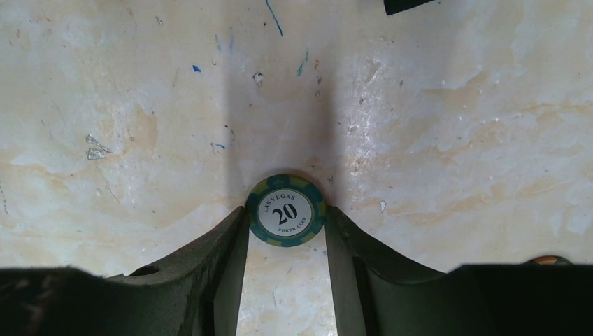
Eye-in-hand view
Q1. need distance pixel [572, 214] to pixel [244, 164]
[mm]
A1. 169

Q2. So how far away from us is pixel [293, 172] in this picture in mm?
A2. 143

Q3. Need depth of pixel [47, 173] from the camera. [mm]
A3. 142

Q4. distance camera pixel [244, 164]
[mm]
A4. 142

Q5. How far is pixel [519, 163] from me, looking through this camera in mm?
A5. 143

